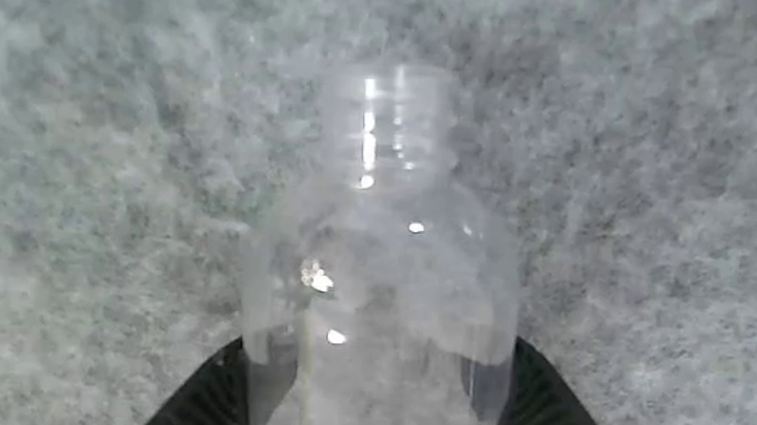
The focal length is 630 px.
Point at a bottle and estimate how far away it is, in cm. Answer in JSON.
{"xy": [380, 290], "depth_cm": 11.2}
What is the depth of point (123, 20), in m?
0.105
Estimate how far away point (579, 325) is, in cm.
12.8
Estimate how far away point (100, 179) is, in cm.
11.5
